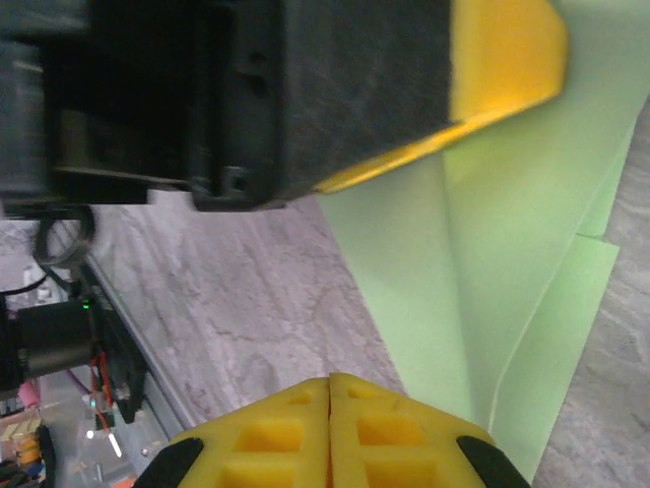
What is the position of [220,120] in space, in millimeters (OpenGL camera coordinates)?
(-22, 26, -83)

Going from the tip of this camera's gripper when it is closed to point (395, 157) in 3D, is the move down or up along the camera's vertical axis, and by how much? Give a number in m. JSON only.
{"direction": "up", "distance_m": 0.054}

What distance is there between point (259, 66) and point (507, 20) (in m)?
0.048

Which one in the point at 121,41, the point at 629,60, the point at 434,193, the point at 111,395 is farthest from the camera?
the point at 111,395

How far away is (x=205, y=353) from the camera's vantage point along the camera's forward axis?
241mm

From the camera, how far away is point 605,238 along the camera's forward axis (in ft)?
0.302

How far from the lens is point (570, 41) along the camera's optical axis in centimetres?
9.3

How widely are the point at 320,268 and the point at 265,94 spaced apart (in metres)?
0.092

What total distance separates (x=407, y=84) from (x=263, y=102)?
0.096 ft

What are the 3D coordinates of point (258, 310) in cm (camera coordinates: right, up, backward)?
(-3.4, -3.3, -19.7)

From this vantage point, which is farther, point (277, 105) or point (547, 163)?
point (547, 163)

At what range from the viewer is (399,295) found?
5.32 inches

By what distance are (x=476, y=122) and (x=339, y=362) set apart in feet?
0.363

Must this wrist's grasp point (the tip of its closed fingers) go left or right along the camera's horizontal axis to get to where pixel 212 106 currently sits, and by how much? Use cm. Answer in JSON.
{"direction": "left", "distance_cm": 2.5}

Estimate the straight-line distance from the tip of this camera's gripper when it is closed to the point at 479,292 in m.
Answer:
0.053

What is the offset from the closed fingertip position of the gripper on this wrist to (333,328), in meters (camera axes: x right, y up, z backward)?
(0.002, 0.002, -0.066)

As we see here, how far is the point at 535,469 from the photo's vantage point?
0.108m

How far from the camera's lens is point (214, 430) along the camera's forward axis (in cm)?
6.7

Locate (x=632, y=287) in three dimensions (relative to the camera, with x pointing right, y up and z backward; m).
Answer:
(0.069, -0.010, -0.089)

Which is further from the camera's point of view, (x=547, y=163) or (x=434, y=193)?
(x=434, y=193)

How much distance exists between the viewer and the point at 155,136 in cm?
8.2

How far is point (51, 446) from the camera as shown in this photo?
630 mm

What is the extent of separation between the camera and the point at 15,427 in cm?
68.5

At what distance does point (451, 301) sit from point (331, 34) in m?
0.084

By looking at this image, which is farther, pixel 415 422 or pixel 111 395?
pixel 111 395

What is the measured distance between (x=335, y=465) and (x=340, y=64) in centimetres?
6.7

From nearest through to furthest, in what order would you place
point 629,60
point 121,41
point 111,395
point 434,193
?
1. point 121,41
2. point 629,60
3. point 434,193
4. point 111,395
